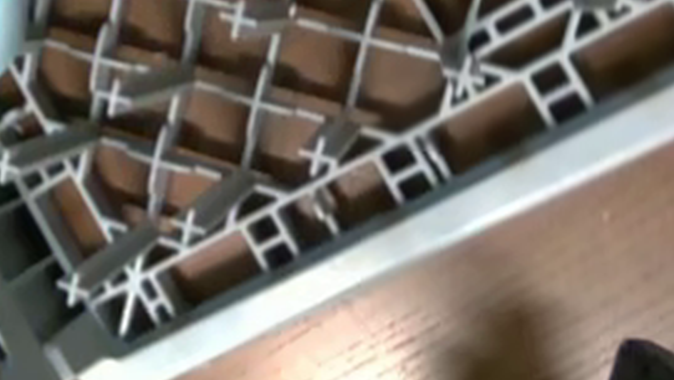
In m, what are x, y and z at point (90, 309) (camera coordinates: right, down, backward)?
(-0.118, 0.057, -0.379)

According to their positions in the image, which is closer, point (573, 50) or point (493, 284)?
point (573, 50)

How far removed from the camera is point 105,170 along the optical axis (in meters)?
0.379

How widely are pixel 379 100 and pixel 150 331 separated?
15.0 centimetres

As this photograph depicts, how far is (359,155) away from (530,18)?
8.7 cm

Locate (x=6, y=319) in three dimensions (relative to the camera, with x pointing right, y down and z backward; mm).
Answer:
(-138, 55, -327)

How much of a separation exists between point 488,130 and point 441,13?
0.172 feet

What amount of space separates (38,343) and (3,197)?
76 millimetres

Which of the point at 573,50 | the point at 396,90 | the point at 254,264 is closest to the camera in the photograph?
the point at 573,50

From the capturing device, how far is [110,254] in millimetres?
329

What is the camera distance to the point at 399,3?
33.7 centimetres

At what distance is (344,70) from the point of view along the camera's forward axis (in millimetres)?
354

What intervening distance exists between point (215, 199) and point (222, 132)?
5.8 centimetres

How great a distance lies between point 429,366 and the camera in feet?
1.258

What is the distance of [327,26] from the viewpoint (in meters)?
0.331

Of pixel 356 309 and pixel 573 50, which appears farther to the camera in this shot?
pixel 356 309

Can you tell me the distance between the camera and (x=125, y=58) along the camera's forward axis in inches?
14.01

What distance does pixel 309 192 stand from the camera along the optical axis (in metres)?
0.355

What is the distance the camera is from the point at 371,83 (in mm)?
351

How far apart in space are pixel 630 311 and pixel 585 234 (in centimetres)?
3.7

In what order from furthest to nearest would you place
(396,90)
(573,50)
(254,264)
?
1. (254,264)
2. (396,90)
3. (573,50)

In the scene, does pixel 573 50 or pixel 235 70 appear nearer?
pixel 573 50

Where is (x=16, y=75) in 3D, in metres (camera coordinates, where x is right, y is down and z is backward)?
(-0.151, -0.053, -0.360)
